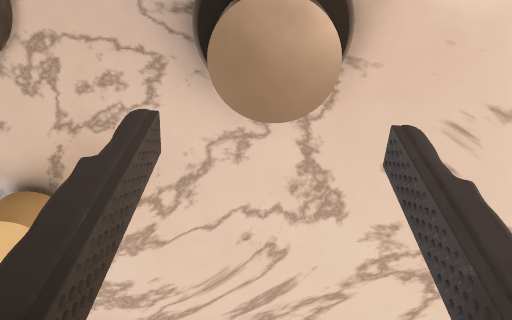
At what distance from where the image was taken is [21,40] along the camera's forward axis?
0.446 meters

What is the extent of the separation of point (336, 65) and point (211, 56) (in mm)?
86

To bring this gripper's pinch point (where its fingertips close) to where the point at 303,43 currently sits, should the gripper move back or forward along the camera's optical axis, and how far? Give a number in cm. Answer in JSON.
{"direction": "forward", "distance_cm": 14.5}

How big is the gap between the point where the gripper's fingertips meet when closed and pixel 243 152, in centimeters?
33.0

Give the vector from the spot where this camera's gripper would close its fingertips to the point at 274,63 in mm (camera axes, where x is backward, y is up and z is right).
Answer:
(-152, 58, 6)

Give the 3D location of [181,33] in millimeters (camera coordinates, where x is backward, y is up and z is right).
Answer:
(-439, 119, -70)

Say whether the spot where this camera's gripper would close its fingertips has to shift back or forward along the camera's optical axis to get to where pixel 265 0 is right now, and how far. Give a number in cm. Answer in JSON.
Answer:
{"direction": "forward", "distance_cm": 13.3}

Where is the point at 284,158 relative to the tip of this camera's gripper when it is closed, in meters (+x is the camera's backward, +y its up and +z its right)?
(-0.332, -0.006, 0.024)

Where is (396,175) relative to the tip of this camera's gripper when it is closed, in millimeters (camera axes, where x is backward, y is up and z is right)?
(14, -13, 40)

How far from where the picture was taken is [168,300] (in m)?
0.602

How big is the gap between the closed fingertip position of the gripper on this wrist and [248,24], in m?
0.163

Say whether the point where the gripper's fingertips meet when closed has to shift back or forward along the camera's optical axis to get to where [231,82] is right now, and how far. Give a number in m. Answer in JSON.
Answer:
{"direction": "forward", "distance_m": 0.159}

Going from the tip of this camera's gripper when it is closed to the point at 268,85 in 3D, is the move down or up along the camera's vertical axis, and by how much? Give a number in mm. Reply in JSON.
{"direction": "up", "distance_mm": 45}

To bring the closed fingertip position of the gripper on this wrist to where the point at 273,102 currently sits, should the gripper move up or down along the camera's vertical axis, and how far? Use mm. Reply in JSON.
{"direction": "up", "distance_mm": 33}

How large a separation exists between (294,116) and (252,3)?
0.084 metres

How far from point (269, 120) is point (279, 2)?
0.083 meters

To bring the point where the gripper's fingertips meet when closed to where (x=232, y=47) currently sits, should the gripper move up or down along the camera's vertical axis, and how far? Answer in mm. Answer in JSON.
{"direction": "up", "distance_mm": 68}

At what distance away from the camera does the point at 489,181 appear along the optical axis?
0.507 m

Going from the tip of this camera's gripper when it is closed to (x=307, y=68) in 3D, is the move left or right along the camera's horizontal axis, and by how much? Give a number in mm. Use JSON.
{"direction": "right", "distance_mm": 29}

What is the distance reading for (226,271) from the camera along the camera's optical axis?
1.891 ft
